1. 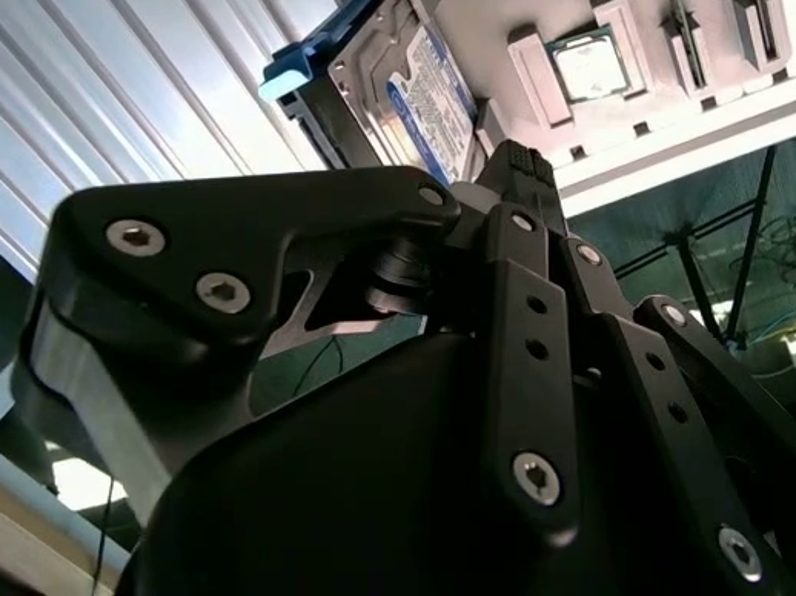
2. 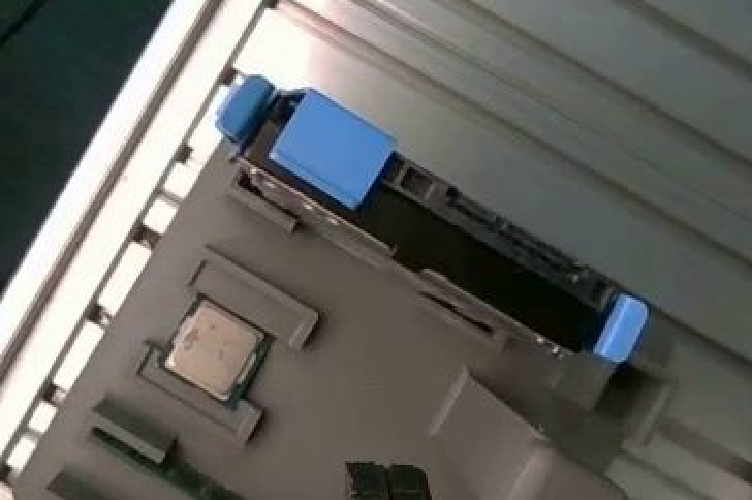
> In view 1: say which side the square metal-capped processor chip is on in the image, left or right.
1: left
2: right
2
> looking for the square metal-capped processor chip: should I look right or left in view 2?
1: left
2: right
1
